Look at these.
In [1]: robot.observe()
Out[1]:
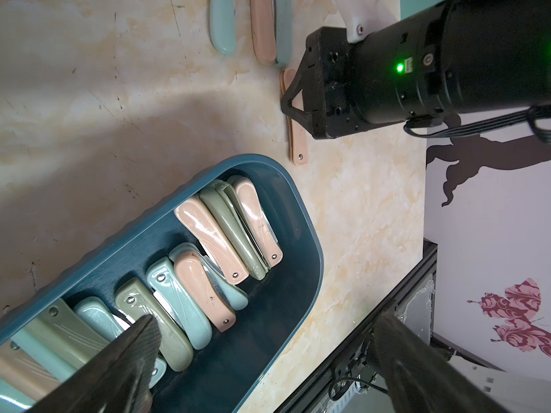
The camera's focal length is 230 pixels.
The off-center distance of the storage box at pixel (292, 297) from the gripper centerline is 0.030 metres to the right.
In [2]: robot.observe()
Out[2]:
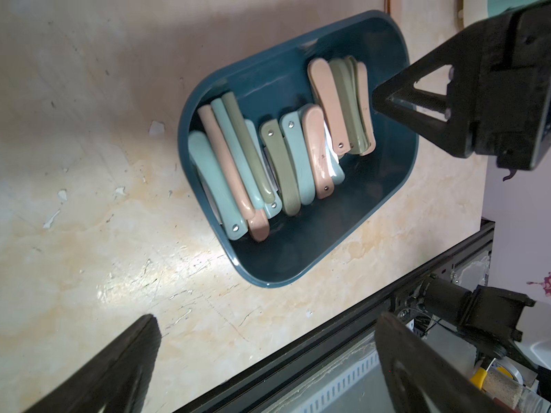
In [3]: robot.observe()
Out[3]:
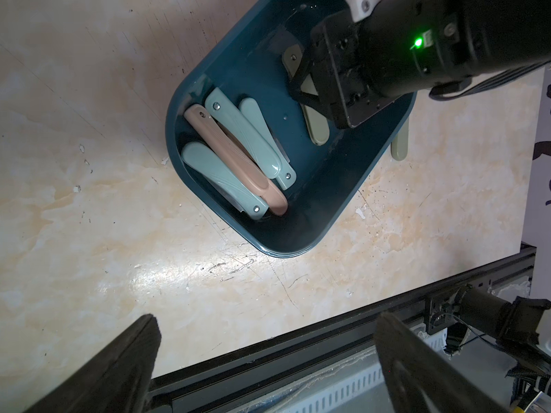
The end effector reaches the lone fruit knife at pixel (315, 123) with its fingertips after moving 0.057 metres to the right, 0.044 metres up and 0.199 metres forward.
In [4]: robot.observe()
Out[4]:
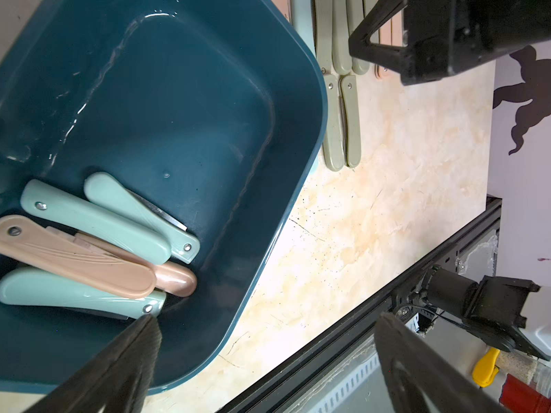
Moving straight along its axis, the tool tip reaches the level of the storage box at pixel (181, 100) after 0.136 metres.
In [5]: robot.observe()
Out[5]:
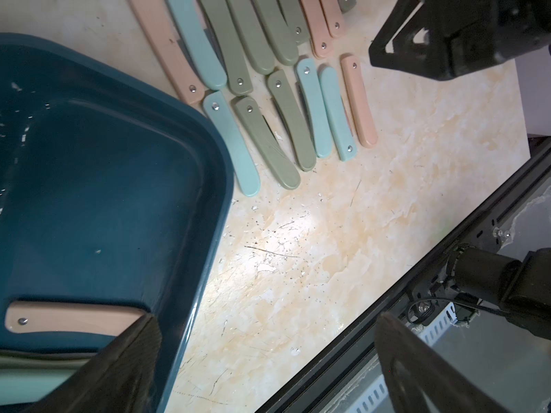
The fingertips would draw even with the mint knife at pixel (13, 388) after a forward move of 0.025 metres.
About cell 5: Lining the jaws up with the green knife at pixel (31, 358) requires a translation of 0.177 metres to the left and 0.092 metres down.
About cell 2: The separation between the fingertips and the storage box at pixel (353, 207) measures 0.187 metres.
